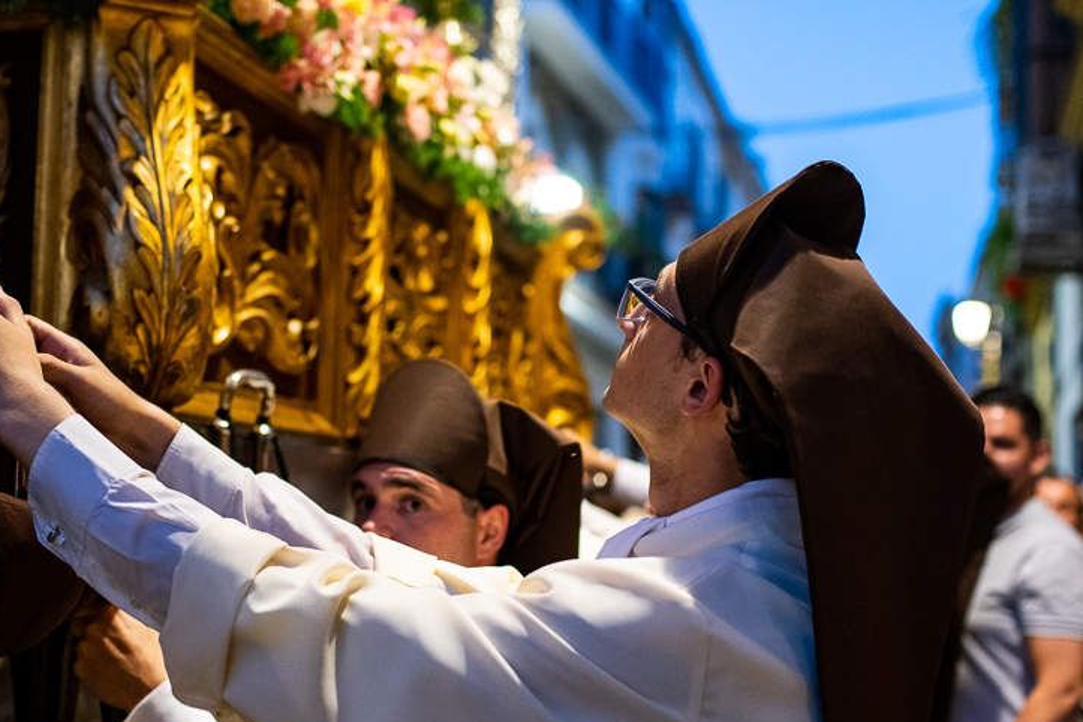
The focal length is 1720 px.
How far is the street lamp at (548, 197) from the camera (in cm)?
474.6
